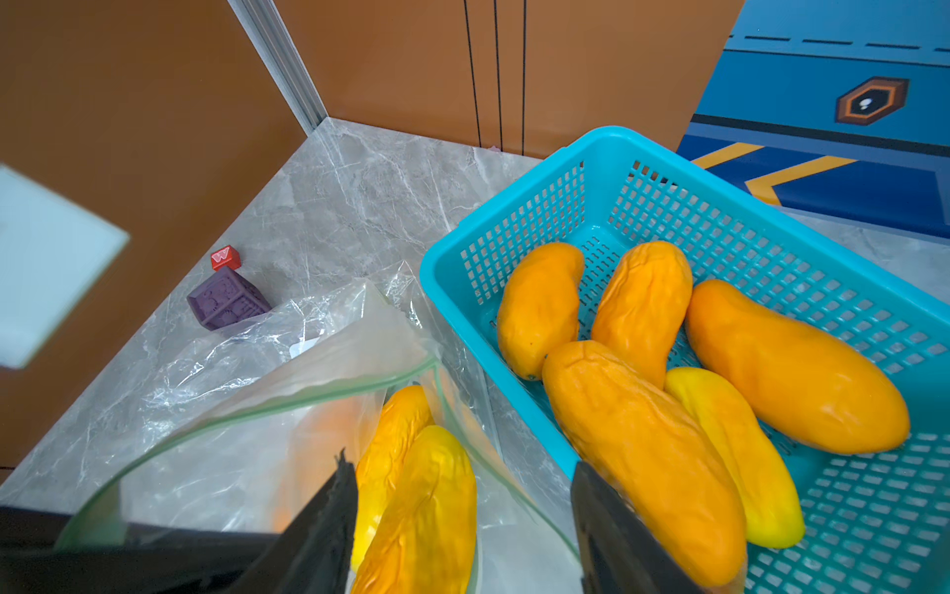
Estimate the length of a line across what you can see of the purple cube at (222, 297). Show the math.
Real size: about 6.0 cm
Opposite edges: (208, 279), (240, 320)
Apparent size = sqrt((240 - 208)^2 + (320 - 279)^2) = 52 px
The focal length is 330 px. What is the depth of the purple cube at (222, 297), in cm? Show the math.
Distance = focal length * real size / apparent size = 330 * 6.0 / 52 = 38.1 cm
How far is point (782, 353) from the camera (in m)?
0.257
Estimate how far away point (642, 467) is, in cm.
20.8
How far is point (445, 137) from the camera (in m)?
0.562
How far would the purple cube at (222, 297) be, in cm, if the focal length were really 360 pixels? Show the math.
Distance = focal length * real size / apparent size = 360 * 6.0 / 52 = 41.5 cm
